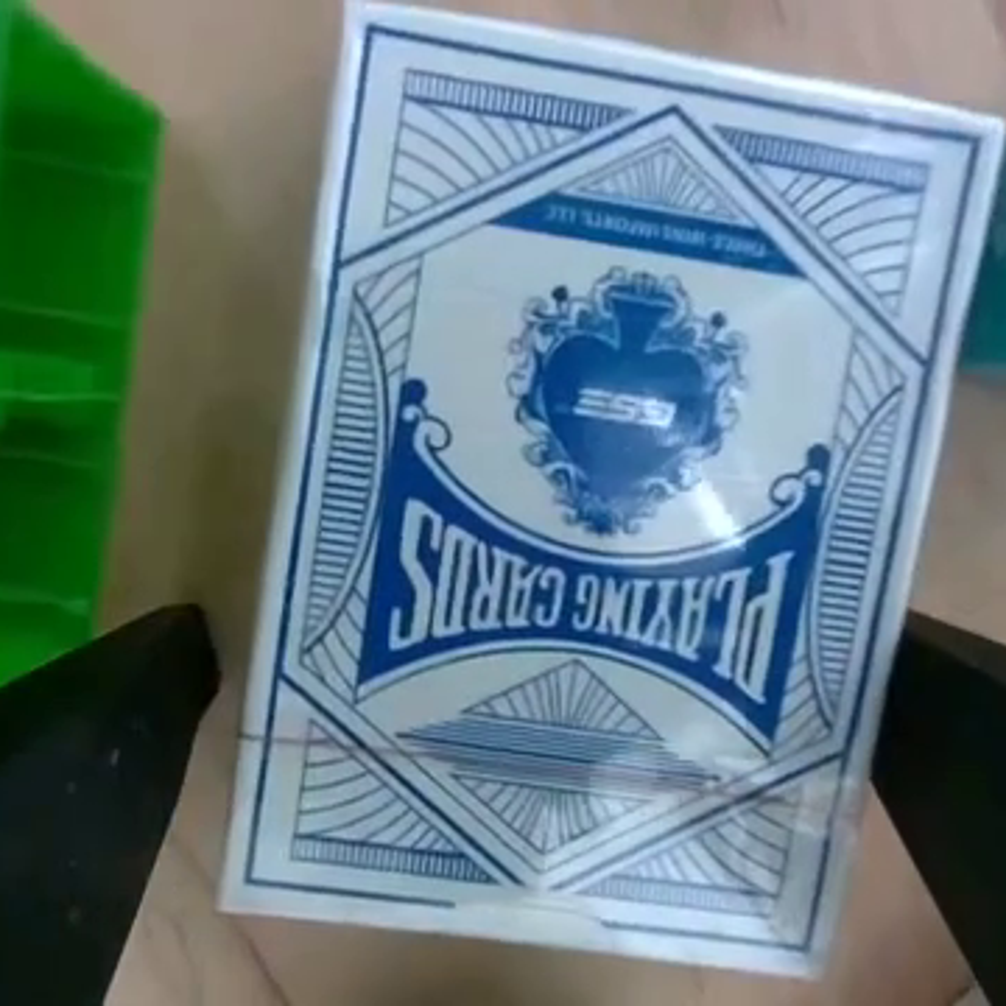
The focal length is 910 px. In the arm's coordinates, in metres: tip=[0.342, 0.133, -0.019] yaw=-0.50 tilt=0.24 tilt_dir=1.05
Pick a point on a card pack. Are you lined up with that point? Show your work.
Card pack: pixel (610, 504)
Spot straight below the gripper: (541, 651)
Error right in the image ≈ 0.002 m
Error up in the image ≈ 0.021 m
Image right, in the arm's axes = (cos(yaw), sin(yaw)) = (cos(-0.50), sin(-0.50)) = (0.878, -0.479)
Image up, in the arm's axes = (-sin(yaw), cos(yaw)) = (0.479, 0.878)
Move = error right × image right + error up × image up = 0.002 × (0.878, -0.479) + 0.021 × (0.479, 0.878) = (0.012, 0.017) m
Target = tip + move = (0.342, 0.133) + (0.012, 0.017) = (0.354, 0.150) m
Distance to move = √(0.012² + 0.017²) = 0.021 m
Lined up (within 0.02 m)? 0.021 ≥ 0.02, so no
